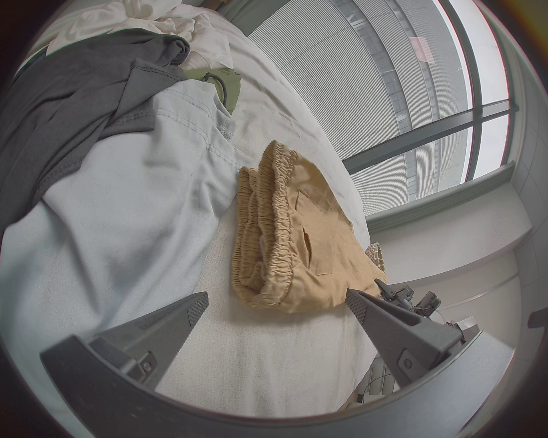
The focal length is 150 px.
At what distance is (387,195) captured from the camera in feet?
4.76

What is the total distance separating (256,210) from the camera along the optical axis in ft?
0.45

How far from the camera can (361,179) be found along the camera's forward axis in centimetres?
136.2

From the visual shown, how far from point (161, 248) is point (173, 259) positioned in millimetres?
12

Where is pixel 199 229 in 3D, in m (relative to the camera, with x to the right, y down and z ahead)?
(-0.060, 0.008, 0.113)

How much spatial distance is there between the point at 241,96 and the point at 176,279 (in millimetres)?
319

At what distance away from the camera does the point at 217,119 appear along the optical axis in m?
0.14

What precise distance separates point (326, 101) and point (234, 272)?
1.29 meters

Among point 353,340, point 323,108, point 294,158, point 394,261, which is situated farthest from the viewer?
point 394,261

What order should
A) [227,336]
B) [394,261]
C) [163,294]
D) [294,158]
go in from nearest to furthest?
[163,294] < [227,336] < [294,158] < [394,261]

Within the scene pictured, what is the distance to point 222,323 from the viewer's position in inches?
4.31

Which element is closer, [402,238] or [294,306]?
[294,306]

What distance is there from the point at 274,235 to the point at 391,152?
4.949 ft

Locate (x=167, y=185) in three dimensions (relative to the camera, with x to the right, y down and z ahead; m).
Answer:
(-0.070, -0.022, 0.084)

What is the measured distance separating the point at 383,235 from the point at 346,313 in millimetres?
1940

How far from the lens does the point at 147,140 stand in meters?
0.08

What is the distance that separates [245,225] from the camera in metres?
0.14

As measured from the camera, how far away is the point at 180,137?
9.3 centimetres

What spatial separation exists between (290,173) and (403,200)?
6.799 feet

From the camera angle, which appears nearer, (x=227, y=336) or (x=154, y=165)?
(x=154, y=165)

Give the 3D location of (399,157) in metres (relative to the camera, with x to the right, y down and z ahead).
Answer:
(1.192, -0.586, 1.060)

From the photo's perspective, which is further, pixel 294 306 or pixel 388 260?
pixel 388 260

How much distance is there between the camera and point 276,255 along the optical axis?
0.11 meters
